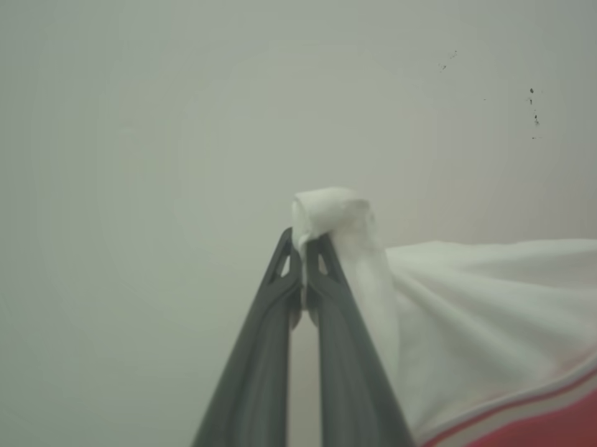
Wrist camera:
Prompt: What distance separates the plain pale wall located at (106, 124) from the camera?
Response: Roughly 0.331 metres.

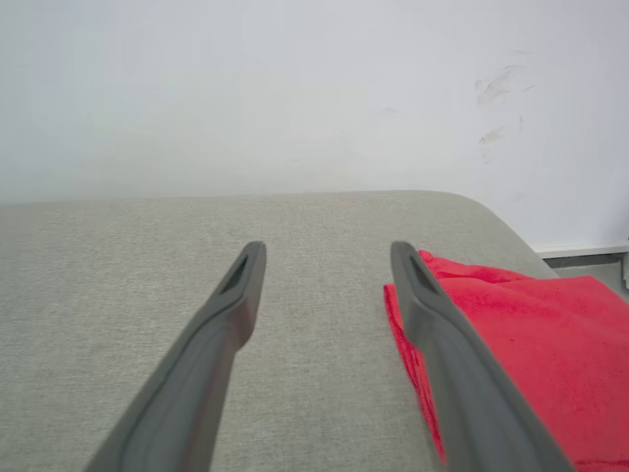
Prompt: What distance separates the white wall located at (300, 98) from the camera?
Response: Roughly 0.520 metres.

